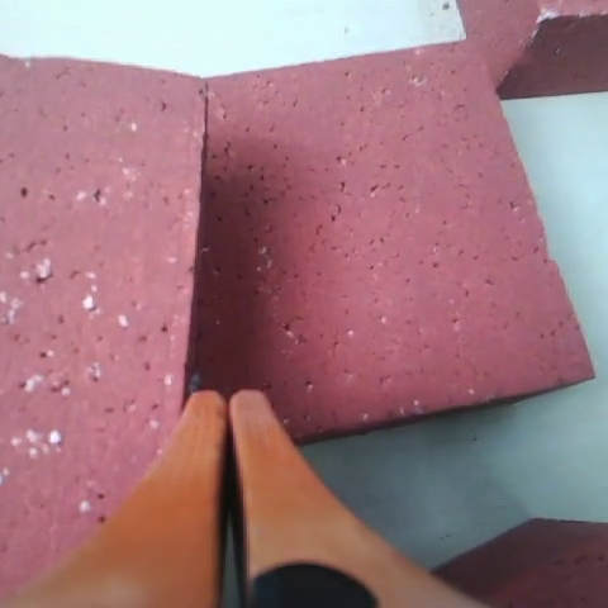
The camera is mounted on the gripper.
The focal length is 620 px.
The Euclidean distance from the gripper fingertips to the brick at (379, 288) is 8.5 cm.
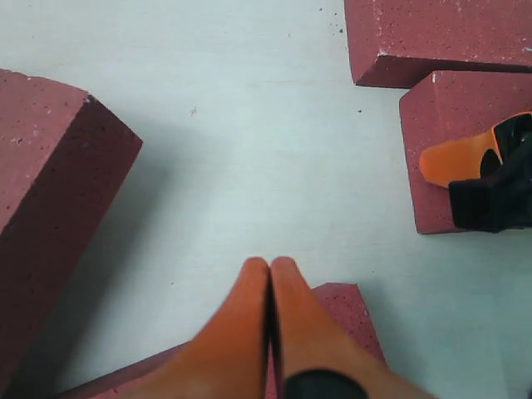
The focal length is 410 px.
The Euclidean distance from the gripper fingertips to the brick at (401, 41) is 25.7 cm.
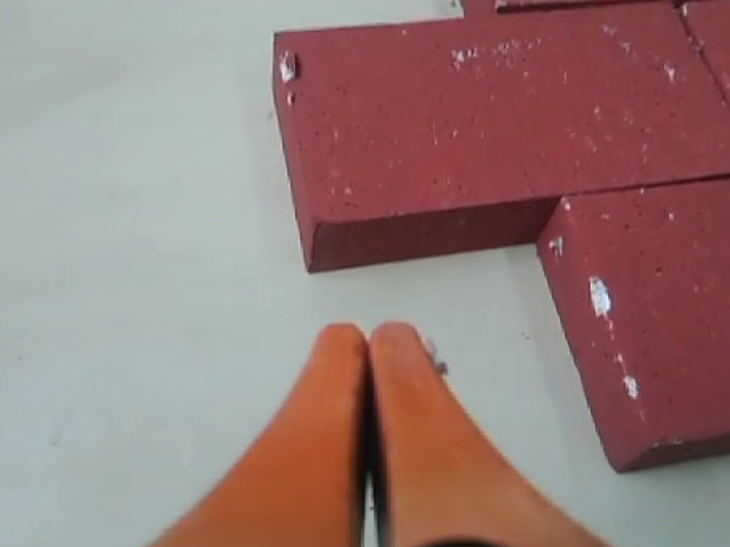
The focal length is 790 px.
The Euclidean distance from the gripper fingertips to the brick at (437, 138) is 28.7 cm.
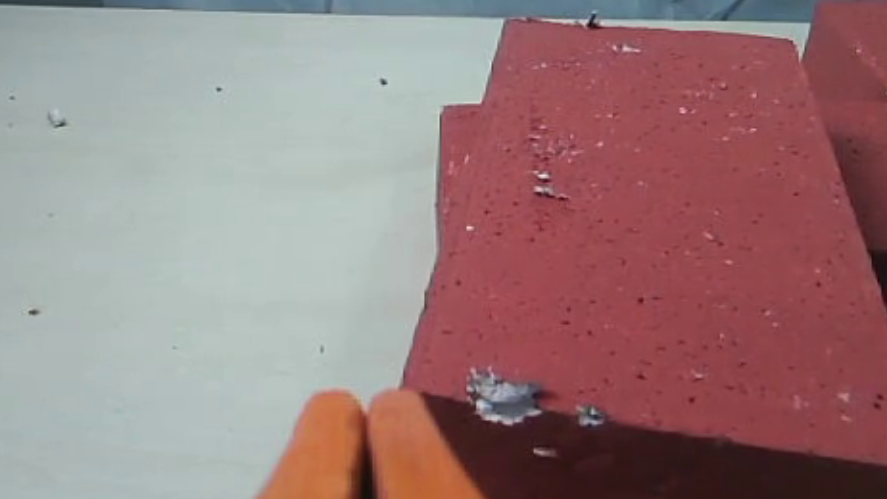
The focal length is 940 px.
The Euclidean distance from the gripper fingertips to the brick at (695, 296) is 17.0 cm.
